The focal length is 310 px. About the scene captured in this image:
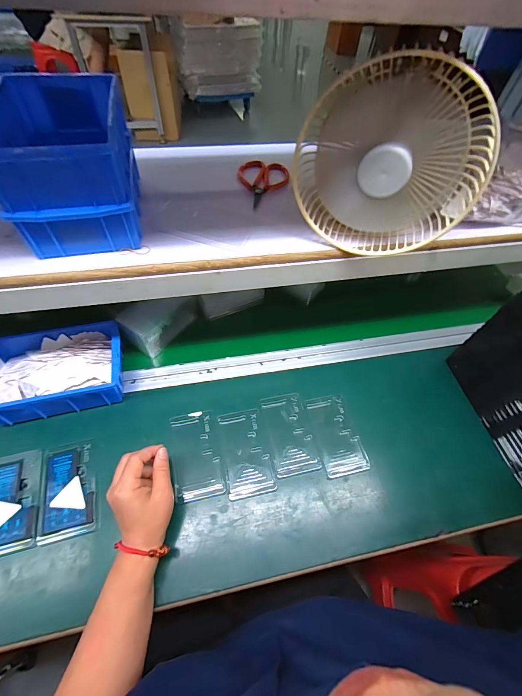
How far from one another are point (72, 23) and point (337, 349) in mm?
2624

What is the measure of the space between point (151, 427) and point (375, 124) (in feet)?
1.624

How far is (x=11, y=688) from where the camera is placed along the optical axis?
0.766 meters

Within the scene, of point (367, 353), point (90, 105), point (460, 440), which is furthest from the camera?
point (367, 353)

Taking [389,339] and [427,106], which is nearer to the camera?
[427,106]

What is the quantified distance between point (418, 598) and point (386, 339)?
0.694m

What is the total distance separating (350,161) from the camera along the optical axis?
36.1cm

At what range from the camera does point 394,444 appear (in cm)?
50.3

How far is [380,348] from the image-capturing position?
0.598 m

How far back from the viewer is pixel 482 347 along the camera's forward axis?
51.5 centimetres

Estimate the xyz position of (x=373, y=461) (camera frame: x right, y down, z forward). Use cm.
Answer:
(17.3, 17.5, 48.3)

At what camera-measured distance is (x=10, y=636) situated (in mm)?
349

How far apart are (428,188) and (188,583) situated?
57.0 cm

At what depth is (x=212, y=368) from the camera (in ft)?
1.867

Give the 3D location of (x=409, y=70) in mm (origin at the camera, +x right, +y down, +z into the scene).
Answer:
(141, -263, 296)

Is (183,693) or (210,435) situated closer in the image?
(183,693)

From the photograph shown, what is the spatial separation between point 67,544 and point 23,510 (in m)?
0.077

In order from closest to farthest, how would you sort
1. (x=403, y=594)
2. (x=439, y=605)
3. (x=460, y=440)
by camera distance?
1. (x=460, y=440)
2. (x=439, y=605)
3. (x=403, y=594)

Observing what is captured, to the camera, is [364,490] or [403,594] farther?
[403,594]

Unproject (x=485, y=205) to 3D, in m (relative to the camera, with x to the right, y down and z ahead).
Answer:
(0.306, -0.194, 0.426)

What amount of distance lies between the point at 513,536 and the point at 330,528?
957 millimetres

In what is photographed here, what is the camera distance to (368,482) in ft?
1.535

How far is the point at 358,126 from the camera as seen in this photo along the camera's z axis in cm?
33.8
